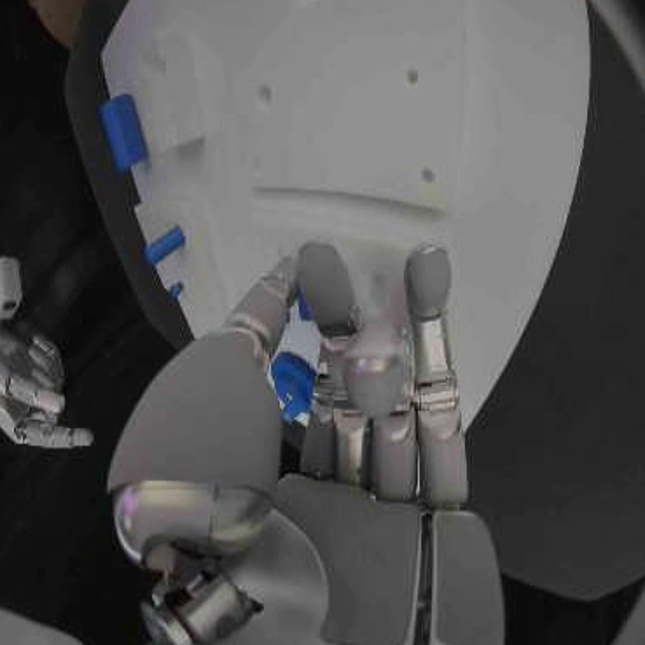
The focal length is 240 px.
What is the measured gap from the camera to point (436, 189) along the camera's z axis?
8.2 cm

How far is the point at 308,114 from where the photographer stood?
0.300 feet

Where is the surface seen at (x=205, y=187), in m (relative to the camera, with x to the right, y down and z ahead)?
(-0.087, -0.084, 0.158)

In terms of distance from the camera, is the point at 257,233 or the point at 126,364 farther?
the point at 126,364

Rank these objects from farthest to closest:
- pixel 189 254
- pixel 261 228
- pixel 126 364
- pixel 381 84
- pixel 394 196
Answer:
pixel 126 364, pixel 189 254, pixel 261 228, pixel 394 196, pixel 381 84

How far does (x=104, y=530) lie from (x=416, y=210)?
2.820ft

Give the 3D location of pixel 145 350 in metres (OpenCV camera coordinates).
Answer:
(-0.756, 0.089, 0.846)

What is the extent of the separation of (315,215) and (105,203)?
50.1cm

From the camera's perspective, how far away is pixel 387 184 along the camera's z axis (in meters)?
0.09

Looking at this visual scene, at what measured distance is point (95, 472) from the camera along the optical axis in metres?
0.48

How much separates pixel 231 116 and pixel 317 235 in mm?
78

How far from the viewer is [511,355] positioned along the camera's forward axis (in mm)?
107

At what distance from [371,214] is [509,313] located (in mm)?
76

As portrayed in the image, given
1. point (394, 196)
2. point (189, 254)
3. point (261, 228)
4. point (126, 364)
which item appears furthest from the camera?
point (126, 364)

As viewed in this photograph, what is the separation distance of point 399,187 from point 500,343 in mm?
79

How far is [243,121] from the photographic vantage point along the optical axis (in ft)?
0.35

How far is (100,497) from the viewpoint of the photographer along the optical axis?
0.43 m

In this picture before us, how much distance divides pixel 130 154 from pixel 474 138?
25.7cm

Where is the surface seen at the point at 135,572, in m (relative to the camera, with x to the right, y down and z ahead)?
(-0.441, 0.488, 0.330)

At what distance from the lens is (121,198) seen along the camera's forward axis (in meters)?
0.27

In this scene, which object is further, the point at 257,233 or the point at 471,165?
the point at 257,233

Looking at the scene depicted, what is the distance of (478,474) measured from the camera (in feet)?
0.53
